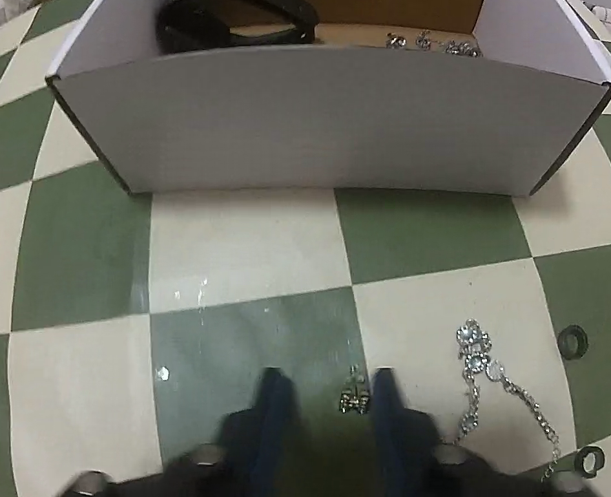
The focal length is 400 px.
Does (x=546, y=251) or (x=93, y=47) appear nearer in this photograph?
(x=93, y=47)

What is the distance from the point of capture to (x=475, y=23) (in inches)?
7.42

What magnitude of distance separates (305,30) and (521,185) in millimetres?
124

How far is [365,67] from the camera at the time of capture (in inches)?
3.89

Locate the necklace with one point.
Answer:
[475,362]

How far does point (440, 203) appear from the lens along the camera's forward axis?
0.15 metres

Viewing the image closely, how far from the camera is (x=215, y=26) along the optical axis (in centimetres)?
16.6

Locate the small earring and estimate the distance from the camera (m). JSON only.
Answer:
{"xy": [354, 397], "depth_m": 0.124}

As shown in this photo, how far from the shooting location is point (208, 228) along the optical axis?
152mm

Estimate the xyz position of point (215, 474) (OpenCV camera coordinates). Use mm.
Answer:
(-19, 47, 72)

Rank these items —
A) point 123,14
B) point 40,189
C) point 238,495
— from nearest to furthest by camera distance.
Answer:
point 238,495, point 123,14, point 40,189

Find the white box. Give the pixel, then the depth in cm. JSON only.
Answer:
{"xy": [323, 127], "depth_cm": 12.3}

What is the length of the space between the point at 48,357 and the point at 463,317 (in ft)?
0.54

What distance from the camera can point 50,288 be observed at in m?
0.14

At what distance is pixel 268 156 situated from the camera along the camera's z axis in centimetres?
13.8

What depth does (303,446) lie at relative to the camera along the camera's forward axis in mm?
119

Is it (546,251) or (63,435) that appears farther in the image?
(546,251)

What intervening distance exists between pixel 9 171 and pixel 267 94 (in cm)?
16.9

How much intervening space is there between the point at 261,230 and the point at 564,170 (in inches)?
5.70

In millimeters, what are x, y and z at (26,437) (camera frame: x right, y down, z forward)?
(-117, 74, 119)
